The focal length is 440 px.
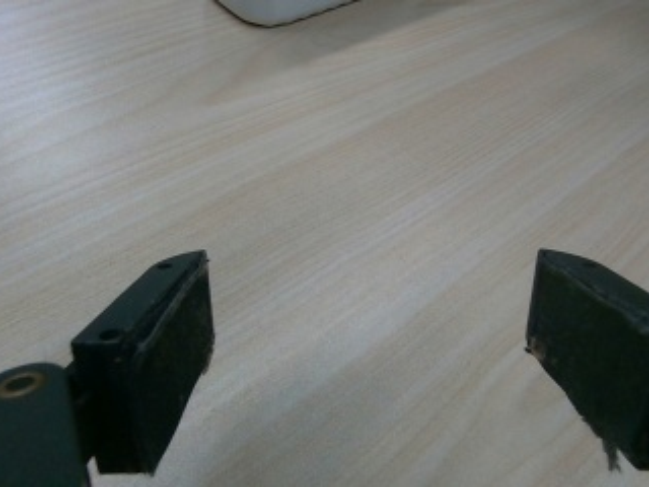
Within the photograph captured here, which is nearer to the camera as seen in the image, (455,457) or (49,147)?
(455,457)

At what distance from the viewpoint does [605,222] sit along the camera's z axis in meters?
0.182

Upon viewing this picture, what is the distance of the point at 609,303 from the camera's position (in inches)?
2.86

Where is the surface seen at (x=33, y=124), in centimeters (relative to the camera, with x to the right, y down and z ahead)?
(-12.1, -4.9, 18.5)

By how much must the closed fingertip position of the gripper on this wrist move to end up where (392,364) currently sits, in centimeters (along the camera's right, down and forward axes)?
(0.9, 3.0, 2.4)

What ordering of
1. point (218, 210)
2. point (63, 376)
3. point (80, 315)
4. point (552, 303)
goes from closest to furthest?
point (63, 376), point (552, 303), point (80, 315), point (218, 210)

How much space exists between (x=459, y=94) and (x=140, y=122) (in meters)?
0.155

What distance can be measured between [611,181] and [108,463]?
8.58 inches

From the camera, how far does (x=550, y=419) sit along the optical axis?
131 mm

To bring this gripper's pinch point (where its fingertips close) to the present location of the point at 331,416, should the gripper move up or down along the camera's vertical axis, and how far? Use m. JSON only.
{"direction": "down", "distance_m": 0.042}

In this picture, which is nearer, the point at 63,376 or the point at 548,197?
the point at 63,376

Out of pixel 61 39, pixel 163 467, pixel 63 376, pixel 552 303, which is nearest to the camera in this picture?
pixel 63 376

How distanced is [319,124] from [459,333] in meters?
0.112

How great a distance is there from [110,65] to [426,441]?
0.700 feet

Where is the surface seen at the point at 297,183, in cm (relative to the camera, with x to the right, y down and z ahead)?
(-1.1, -2.4, 17.9)

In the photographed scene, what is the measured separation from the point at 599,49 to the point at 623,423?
275 mm

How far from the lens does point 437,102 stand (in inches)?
8.62

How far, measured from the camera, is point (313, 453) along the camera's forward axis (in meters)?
0.121

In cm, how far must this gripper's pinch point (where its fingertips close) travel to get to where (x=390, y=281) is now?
4.4

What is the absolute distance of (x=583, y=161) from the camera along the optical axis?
0.203m

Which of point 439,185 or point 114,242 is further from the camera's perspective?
point 439,185

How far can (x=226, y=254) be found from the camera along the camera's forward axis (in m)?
0.156

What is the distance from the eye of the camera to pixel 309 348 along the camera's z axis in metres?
0.138

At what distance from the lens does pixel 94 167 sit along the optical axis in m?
0.174

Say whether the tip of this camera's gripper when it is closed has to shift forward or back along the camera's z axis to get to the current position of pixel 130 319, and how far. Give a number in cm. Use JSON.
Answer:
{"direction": "back", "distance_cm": 4.4}

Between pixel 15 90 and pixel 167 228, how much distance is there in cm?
10.8

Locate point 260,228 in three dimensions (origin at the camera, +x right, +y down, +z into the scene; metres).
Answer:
(-0.024, -0.006, 0.164)
